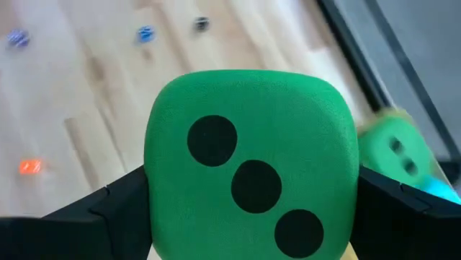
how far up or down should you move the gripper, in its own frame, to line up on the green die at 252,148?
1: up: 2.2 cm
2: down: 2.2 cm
1
